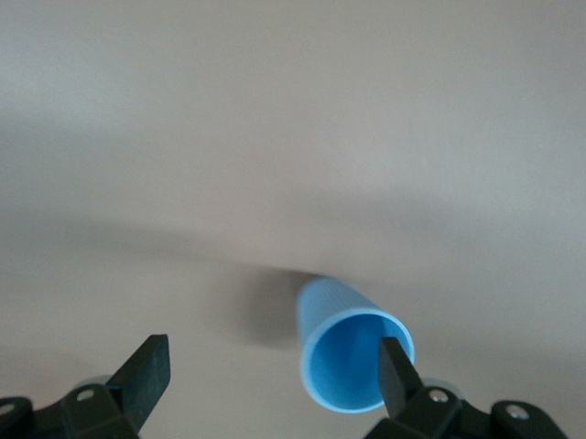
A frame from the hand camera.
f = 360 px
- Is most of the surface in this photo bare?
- Yes, mostly bare.
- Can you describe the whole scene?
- A blue cup lies on its side on a smooth, pale grey surface, with its open end turned towards the camera. Two black gripper fingers reach in from the bottom corners, and the right one overlaps the cup's rim. Soft shadows fall across the otherwise empty surface.
- Is the surface at [506, 147] less than 150 mm from the camera?
- no
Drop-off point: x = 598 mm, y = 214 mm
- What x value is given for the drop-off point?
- The x value for the drop-off point is 598 mm.
- Is the cup @ [330, 306] nearer than 180 mm to the camera or not?
- no
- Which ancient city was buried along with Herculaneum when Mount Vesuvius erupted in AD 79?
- Pompeii was buried along with Herculaneum in that eruption.
- Hey, which is nearer the camera, the surface at [157, 135] or the surface at [508, 342]?
- That's the surface at [157, 135].
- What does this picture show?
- A blue cup lies on its side on a plain pale grey surface, with black gripper fingers at the bottom of the view.
